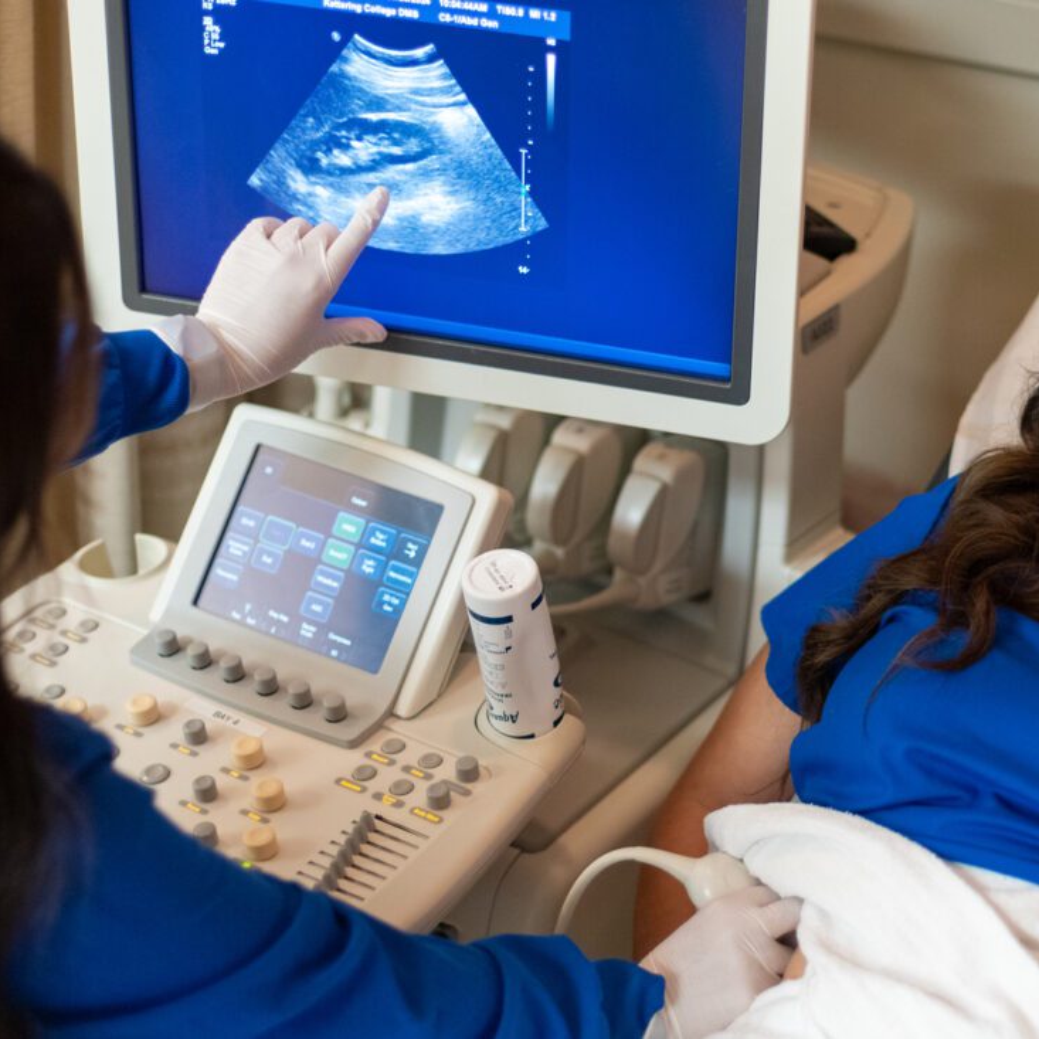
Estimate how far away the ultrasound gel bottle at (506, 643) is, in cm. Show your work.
Endpoints: (496, 549), (532, 738)
Actual size ≈ 14.8 cm
Apparent size = √((532 − 496)² + (738 − 549)²) = 192 px
Focal length ≈ 1760 px
Distance from the camera = focal length × actual size ÷ apparent size = 1760 × 14.8 ÷ 192 = 135.7 cm
